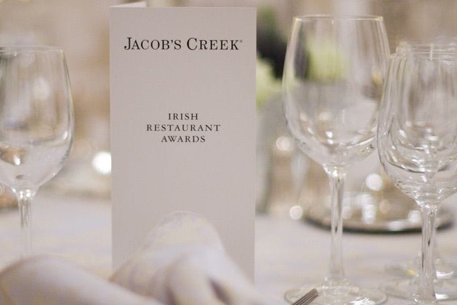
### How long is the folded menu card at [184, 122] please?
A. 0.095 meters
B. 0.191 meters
B

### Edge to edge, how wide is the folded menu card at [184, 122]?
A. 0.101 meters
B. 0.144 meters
A

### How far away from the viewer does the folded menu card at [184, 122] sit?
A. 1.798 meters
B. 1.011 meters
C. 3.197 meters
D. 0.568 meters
B

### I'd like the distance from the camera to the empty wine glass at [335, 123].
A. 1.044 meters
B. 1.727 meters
A

